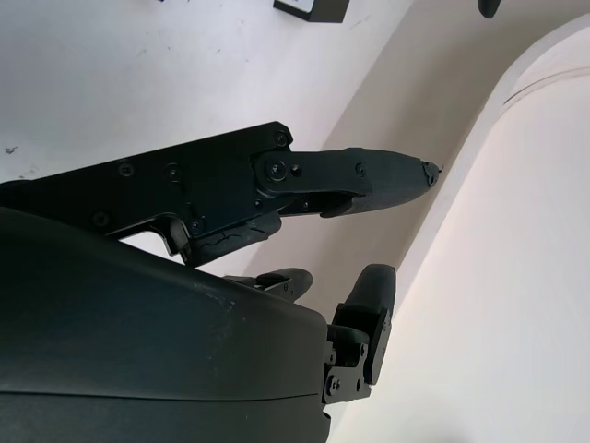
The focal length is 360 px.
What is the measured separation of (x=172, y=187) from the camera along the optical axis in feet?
0.254

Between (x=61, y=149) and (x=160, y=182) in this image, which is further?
(x=61, y=149)

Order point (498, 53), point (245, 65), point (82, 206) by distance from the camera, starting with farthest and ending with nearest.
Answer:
1. point (498, 53)
2. point (245, 65)
3. point (82, 206)

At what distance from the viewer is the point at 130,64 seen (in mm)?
221

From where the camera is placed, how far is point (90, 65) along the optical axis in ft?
0.652

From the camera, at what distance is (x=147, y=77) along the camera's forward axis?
0.777 ft

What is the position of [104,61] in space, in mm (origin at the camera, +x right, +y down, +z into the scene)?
(-113, -92, 205)

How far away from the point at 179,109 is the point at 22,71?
0.376ft

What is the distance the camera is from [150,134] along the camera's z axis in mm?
261

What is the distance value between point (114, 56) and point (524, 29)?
1141mm

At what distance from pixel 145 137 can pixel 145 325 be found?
231mm

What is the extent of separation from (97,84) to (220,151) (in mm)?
170

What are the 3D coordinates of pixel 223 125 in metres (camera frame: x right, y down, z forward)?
(-0.076, -0.093, 0.349)

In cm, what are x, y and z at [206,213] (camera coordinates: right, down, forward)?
(-2.1, -0.2, 8.1)

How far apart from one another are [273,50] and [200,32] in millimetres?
125

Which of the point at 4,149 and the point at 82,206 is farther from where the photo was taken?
the point at 4,149

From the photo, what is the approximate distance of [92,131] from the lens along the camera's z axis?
21.7cm

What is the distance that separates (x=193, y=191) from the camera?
80 mm

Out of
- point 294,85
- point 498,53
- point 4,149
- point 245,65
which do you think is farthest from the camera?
point 498,53

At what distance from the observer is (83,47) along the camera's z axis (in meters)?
0.191

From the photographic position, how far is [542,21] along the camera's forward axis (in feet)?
3.207

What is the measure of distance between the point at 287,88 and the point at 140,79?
0.244 metres

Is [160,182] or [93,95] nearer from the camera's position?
[160,182]
